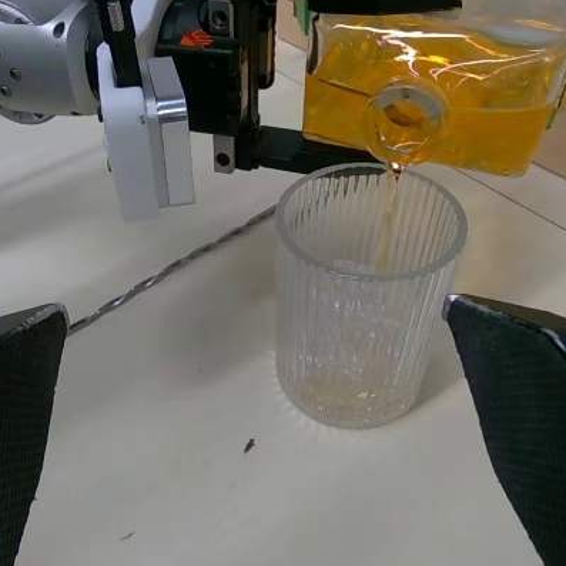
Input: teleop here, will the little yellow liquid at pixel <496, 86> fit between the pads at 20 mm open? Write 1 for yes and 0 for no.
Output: 0
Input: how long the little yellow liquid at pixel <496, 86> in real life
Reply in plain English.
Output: In the real world, the longest dimension of the little yellow liquid at pixel <496, 86> is about 87 mm.
